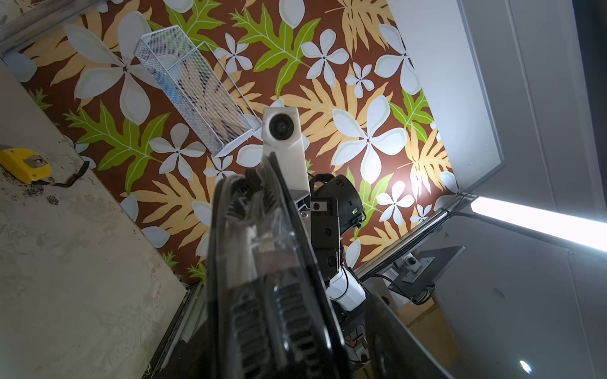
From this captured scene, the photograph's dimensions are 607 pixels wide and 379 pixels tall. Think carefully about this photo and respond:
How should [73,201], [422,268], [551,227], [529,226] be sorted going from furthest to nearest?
[422,268] → [529,226] → [551,227] → [73,201]

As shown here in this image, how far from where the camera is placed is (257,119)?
0.628 m

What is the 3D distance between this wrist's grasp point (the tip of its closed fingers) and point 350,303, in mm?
393

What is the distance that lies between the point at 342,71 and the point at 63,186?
727 millimetres

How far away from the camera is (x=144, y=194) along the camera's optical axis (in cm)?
61.5

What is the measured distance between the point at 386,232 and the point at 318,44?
620mm

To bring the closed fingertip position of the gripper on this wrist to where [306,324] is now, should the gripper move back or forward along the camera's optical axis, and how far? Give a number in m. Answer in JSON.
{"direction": "back", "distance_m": 0.033}

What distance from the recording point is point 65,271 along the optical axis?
0.353 meters

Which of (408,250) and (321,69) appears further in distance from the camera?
(408,250)

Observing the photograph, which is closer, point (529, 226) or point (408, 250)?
point (529, 226)

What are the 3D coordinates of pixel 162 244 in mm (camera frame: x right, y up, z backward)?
(-419, -162, -643)

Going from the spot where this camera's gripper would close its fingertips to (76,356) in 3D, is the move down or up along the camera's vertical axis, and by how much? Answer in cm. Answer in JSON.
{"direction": "down", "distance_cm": 18.0}

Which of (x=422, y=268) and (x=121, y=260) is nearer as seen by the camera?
(x=121, y=260)

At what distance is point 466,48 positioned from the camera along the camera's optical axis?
2.449 ft

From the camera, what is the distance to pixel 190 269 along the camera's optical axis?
2.191 feet

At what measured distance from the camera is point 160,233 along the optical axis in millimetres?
637

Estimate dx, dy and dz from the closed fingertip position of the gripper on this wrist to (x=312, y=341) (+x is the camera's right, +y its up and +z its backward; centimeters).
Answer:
(0.3, 0.9, 3.4)

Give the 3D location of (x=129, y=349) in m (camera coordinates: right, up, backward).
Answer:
(-0.307, -0.271, -0.379)

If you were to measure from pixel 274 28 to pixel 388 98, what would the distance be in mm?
400

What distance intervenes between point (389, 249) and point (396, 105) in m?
0.464

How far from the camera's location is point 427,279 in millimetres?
628

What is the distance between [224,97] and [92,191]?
1.253 feet

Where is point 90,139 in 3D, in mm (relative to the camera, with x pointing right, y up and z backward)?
(-570, 121, -574)

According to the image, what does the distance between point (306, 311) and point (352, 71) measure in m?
0.721

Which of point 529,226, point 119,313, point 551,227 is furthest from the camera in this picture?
point 529,226

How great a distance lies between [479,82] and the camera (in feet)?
2.561

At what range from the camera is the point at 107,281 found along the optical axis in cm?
40.9
